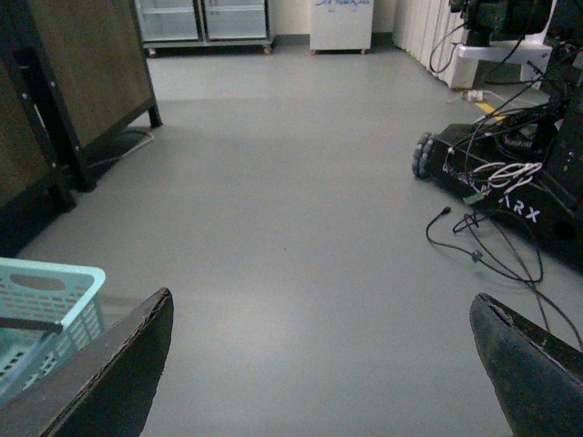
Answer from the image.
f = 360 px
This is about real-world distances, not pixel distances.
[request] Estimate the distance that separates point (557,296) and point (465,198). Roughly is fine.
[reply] ~14 inches
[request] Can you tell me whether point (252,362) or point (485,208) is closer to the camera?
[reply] point (252,362)
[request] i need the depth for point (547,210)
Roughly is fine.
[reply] ~33 inches
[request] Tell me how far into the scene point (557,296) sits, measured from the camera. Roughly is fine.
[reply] ~30 inches
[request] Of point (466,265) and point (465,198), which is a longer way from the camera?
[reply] point (465,198)
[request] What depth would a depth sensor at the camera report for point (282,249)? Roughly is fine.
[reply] ~37 inches
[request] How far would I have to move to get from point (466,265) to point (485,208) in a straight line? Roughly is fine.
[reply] ~8 inches
